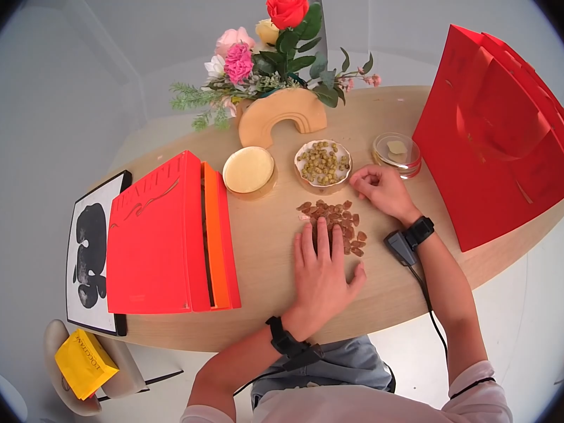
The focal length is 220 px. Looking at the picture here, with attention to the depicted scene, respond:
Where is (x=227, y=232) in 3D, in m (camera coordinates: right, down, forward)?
(-0.111, 0.042, 0.431)

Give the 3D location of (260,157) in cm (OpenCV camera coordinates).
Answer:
(-4.6, -11.4, 45.1)

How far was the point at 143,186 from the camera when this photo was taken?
0.387 meters

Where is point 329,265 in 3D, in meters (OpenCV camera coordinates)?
(0.079, 0.090, 0.349)

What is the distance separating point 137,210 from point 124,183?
0.266 metres

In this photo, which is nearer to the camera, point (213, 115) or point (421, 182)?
point (213, 115)

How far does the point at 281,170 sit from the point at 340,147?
0.141 metres

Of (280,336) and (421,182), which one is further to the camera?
(421,182)

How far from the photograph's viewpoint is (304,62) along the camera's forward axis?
0.298m

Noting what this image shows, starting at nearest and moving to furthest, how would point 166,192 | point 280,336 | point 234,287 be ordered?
1. point 280,336
2. point 166,192
3. point 234,287

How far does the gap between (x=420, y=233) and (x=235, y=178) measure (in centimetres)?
38.0

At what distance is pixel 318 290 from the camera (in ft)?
1.086

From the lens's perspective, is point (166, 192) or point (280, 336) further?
point (166, 192)

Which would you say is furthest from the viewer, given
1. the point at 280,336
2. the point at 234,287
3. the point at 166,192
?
the point at 234,287

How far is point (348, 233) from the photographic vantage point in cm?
39.9

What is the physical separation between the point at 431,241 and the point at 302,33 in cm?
38.9

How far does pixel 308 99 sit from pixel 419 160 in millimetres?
277

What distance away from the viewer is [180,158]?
14.38 inches

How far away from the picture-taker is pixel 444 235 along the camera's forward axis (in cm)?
35.8

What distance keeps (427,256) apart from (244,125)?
42.7cm

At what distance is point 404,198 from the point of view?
1.128 feet

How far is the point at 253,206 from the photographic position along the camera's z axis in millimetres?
458

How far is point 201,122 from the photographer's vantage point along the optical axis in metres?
0.366
